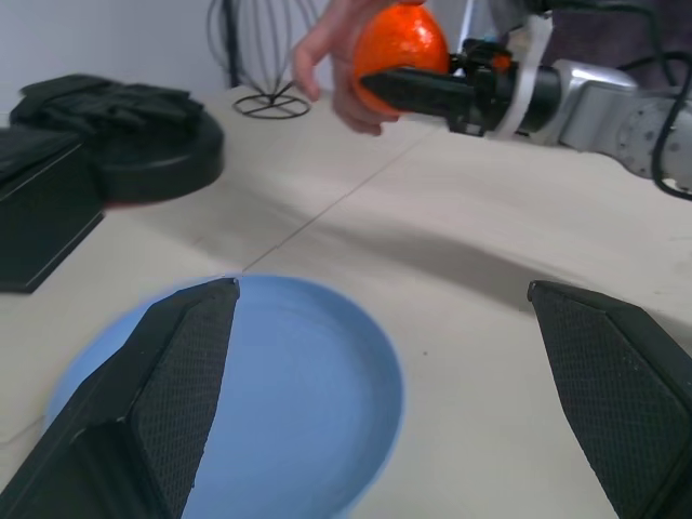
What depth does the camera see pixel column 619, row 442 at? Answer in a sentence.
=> The estimated depth of pixel column 619, row 442 from the camera is 2.7 in.
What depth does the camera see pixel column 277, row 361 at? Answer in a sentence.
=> The estimated depth of pixel column 277, row 361 from the camera is 10.9 in.
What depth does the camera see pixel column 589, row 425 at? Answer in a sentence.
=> The estimated depth of pixel column 589, row 425 from the camera is 3.1 in.
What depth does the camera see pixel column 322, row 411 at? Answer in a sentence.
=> The estimated depth of pixel column 322, row 411 from the camera is 9.8 in.
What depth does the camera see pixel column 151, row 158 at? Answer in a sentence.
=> The estimated depth of pixel column 151, row 158 from the camera is 16.6 in.
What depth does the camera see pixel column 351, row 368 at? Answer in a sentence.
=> The estimated depth of pixel column 351, row 368 from the camera is 10.7 in.
